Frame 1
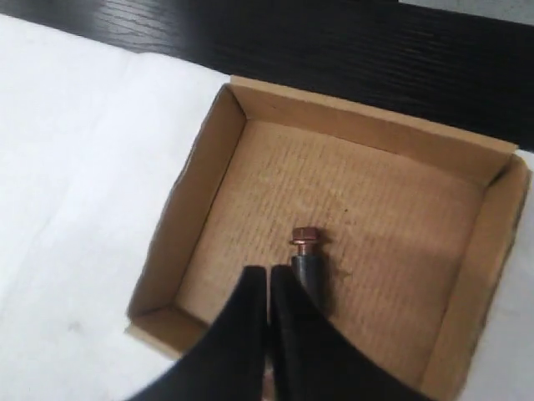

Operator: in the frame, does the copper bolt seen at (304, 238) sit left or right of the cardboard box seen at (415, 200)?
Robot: Left
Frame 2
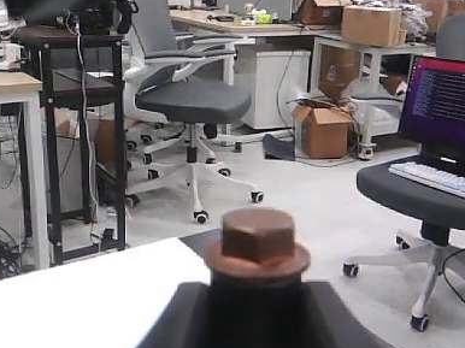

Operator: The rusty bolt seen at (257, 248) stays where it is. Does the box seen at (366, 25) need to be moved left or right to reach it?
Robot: Left
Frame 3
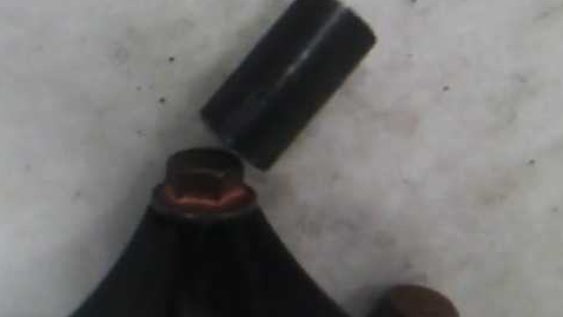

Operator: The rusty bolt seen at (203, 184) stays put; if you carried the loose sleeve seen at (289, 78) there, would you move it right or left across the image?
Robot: Left
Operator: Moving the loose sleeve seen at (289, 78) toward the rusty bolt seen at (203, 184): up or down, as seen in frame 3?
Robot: Down
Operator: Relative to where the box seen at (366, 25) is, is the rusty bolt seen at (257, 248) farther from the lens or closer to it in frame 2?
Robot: Closer
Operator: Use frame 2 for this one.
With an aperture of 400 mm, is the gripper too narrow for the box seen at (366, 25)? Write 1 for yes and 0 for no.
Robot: 0
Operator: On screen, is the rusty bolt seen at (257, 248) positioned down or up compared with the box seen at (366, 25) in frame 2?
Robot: Down
